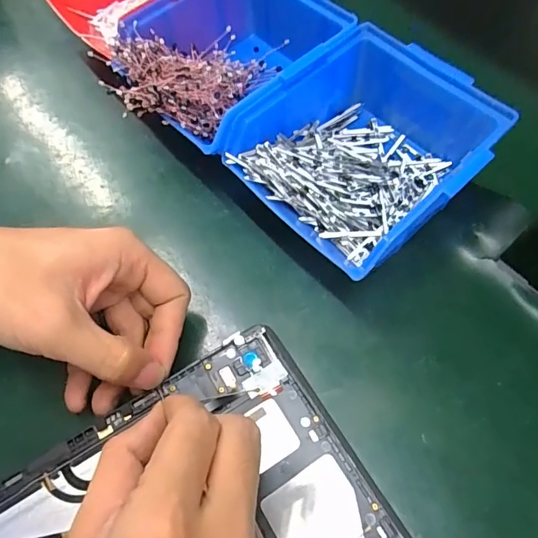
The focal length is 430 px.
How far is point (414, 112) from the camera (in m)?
0.245
